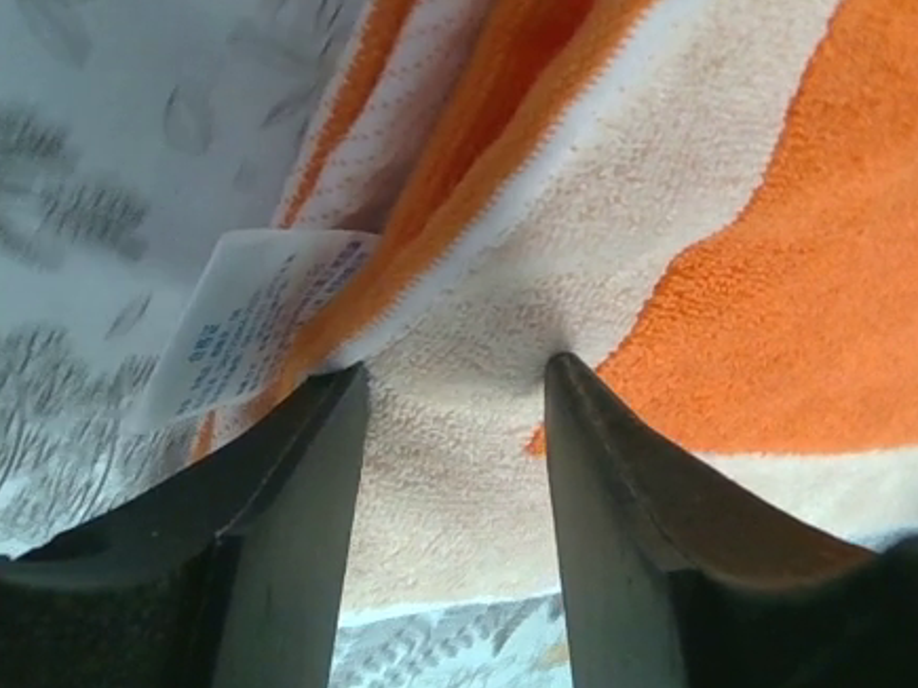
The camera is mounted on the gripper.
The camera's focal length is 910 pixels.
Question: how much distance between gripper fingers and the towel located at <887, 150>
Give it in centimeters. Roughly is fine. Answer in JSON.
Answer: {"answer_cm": 9}

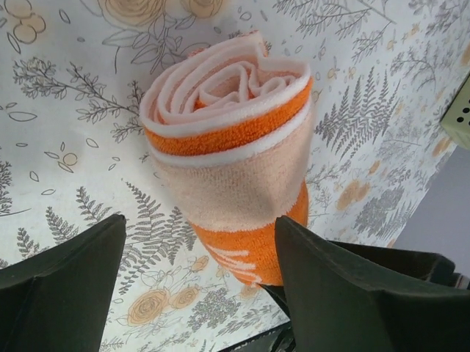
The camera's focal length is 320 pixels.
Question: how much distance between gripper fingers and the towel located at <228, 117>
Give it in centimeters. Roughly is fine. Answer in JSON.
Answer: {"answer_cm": 5}

